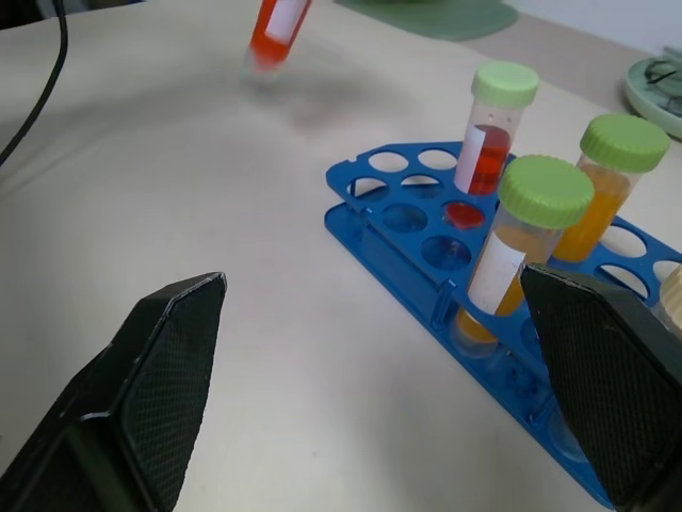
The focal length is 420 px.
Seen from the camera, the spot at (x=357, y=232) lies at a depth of 30.6 centimeters.
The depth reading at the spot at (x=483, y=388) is 23.4 centimeters.
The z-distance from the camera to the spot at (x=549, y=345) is 8.7 centimeters.
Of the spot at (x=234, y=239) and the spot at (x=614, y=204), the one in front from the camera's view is the spot at (x=614, y=204).
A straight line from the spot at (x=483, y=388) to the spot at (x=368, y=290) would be 9.1 centimeters long.
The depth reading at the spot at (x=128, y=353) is 6.2 centimeters.
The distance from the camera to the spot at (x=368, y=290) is 27.8 centimeters.
